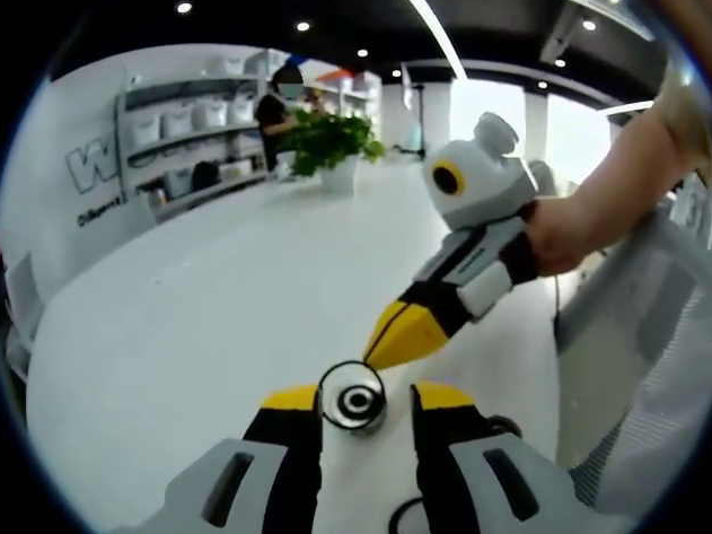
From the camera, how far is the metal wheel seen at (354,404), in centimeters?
About 14.5 cm
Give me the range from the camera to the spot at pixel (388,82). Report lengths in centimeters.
About 390.7 cm
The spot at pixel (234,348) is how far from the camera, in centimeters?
About 21.6 cm
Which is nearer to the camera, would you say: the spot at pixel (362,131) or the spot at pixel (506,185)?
The spot at pixel (506,185)
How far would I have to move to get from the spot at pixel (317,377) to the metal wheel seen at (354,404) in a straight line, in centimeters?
About 5.4 cm
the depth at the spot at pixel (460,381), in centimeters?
About 17.3 cm
